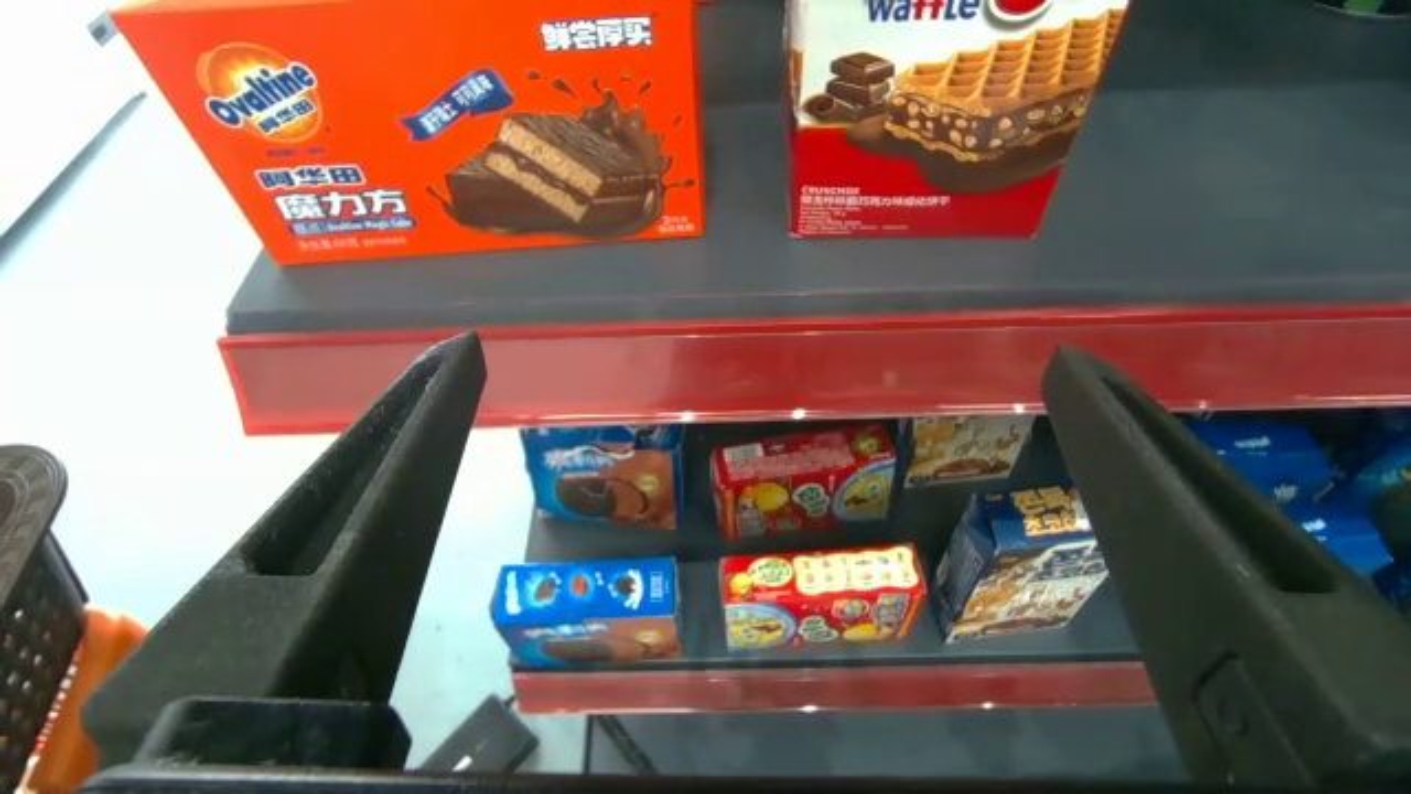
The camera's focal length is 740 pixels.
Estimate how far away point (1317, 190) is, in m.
0.294
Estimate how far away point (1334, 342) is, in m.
0.255
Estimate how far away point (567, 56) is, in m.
0.216
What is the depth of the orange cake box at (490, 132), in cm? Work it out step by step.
Actual size ≈ 16.0 cm
Endpoints: (190, 132), (697, 132)
Apparent size = 697 − 190 = 507 px
Distance from the camera = focal length × actual size / apparent size = 740 × 16.0 / 507 = 23.4 cm
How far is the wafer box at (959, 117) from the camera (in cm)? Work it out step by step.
Actual size ≈ 9.4 cm
Endpoints: (790, 117), (1083, 117)
Apparent size = 1083 − 790 = 293 px
Distance from the camera = focal length × actual size / apparent size = 740 × 9.4 / 293 = 23.7 cm
